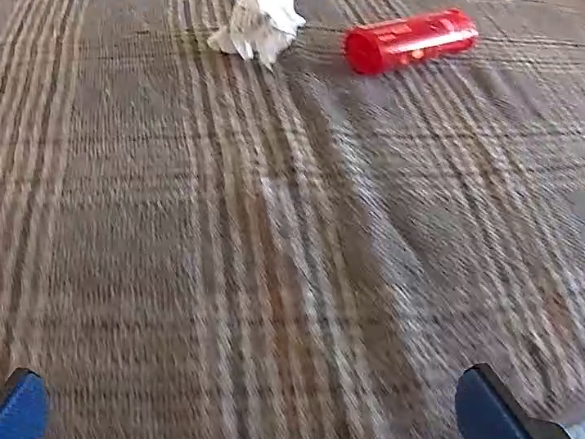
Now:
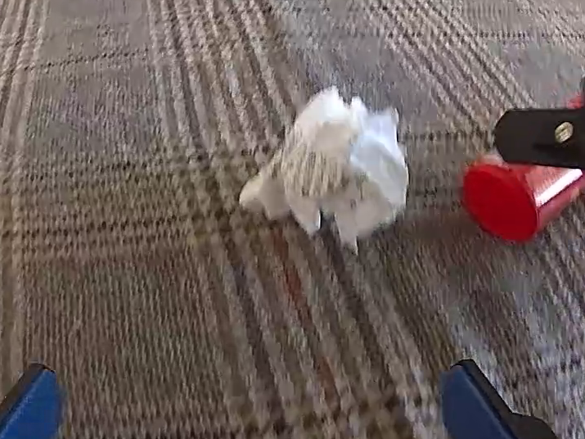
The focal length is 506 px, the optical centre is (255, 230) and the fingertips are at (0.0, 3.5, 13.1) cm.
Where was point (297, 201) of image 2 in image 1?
[235, 35]
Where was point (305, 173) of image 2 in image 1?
[239, 18]
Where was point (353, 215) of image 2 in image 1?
[265, 43]
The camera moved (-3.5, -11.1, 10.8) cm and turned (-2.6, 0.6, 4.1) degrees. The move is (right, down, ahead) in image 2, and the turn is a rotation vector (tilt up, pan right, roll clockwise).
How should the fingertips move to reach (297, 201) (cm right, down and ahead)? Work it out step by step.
In image 1: (235, 35)
Lens distortion: too large to triangulate
Depth ≈ 15.8 cm
Right of the camera = (x - centre x) × depth / focal length = (297 - 255) × 15.8 / 506 = 1.3 cm
Down from the camera = (y - centre y) × depth / focal length = (201 - 230) × 15.8 / 506 = -0.9 cm
Offset = (right, down, depth) - fingertips = (1.3, -0.9, 15.8) - (0.0, 3.5, 13.1) = (1.3, -4.4, 2.7) cm
Between the fingers? no
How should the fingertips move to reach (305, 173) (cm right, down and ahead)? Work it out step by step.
In image 1: (239, 18)
Lens distortion: too large to triangulate
Depth ≈ 15.3 cm
Right of the camera = (x - centre x) × depth / focal length = (305 - 255) × 15.3 / 506 = 1.5 cm
Down from the camera = (y - centre y) × depth / focal length = (173 - 230) × 15.3 / 506 = -1.7 cm
Offset = (right, down, depth) - fingertips = (1.5, -1.7, 15.3) - (0.0, 3.5, 13.1) = (1.5, -5.2, 2.2) cm
Between the fingers? no
